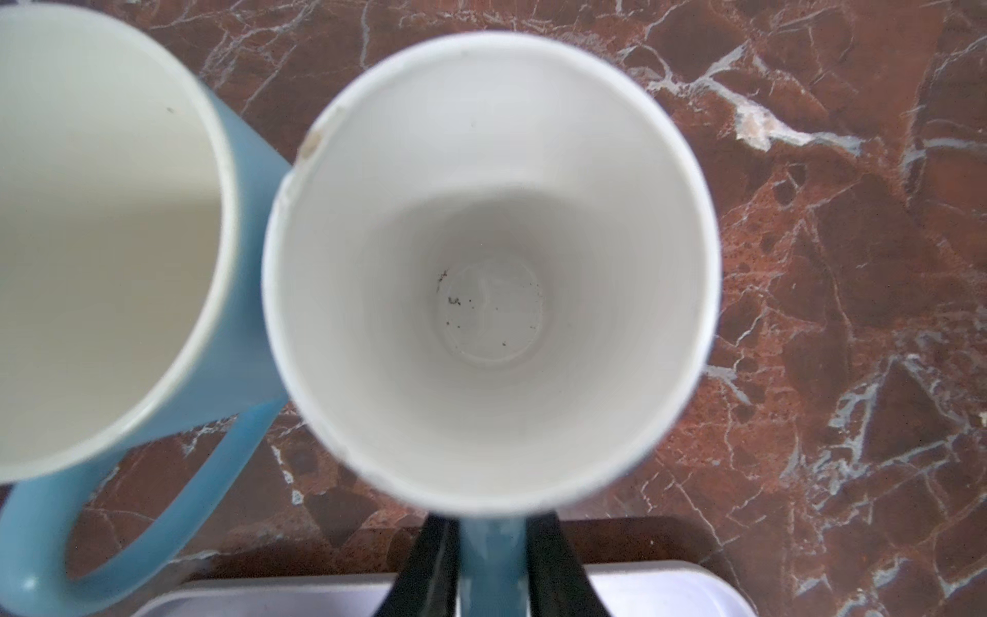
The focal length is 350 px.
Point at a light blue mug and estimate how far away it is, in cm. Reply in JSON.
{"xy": [139, 178], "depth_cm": 9.5}
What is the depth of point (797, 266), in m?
0.17
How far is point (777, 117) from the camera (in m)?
0.17
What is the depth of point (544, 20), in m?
0.18
